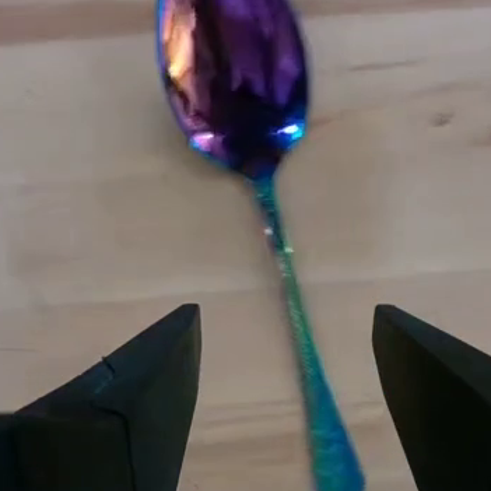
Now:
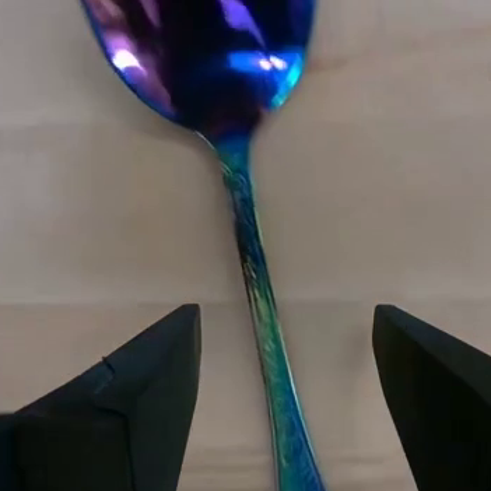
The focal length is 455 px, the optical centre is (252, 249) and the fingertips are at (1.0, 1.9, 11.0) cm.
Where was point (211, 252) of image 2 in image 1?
[252, 254]
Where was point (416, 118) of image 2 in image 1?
[384, 151]
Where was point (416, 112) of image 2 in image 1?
[383, 148]
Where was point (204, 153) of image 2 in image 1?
[244, 187]
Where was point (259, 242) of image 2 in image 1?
[287, 244]
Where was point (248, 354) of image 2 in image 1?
[280, 327]
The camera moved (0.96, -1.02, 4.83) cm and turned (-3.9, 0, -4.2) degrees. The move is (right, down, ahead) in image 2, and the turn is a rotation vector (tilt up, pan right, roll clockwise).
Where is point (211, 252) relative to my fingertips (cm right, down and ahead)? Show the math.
Same point in image 1: (252, 254)
Lens distortion: small
Corrected for the turn = (252, 254) rotated by (3.9, 0, 4.2) degrees = (253, 223)
Disparity in x = 253 − 211 = 42 px
Pixels from centre = 253 − 252 = 1 px
Depth = (focal length × move right − pixels from centre × move ahead) ÷ disparity = (455 × 0.96 − 1 × 4.83) ÷ 42 = (436.8 − 4.83) ÷ 42 = 431.97 ÷ 42 = 10.3 cm
Right of the camera = (x − centre x) × depth ÷ focal length = (211 − 252) × 10.3 ÷ 455 = -0.9 cm
Down from the camera = (y − centre y) × depth ÷ focal length = (252 − 249) × 10.3 ÷ 455 = 0.1 cm
Offset = (right, down, depth) − fingertips = (-0.9, 0.1, 10.3) − (1.0, 1.9, 11.0) = (-1.9, -1.8, -0.7) cm
Between the fingers? no
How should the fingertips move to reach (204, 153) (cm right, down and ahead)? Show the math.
Same point in image 1: (244, 187)
Lens distortion: small
Corrected for the turn = (244, 187) rotated by (3.9, 0, 4.2) degrees = (250, 155)
Disparity in x = 250 − 204 = 46 px
Pixels from centre = 250 − 252 = -2 px
Depth = (focal length × move right − pixels from centre × move ahead) ÷ disparity = (455 × 0.96 − (-2) × 4.83) ÷ 46 = (436.8 − (-9.66)) ÷ 46 = 446.46 ÷ 46 = 9.7 cm
Right of the camera = (x − centre x) × depth ÷ focal length = (204 − 252) × 9.7 ÷ 455 = -1.0 cm
Down from the camera = (y − centre y) × depth ÷ focal length = (153 − 249) × 9.7 ÷ 455 = -2.0 cm
Offset = (right, down, depth) − fingertips = (-1.0, -2.0, 9.7) − (1.0, 1.9, 11.0) = (-2.0, -3.9, -1.3) cm
Between the fingers? no
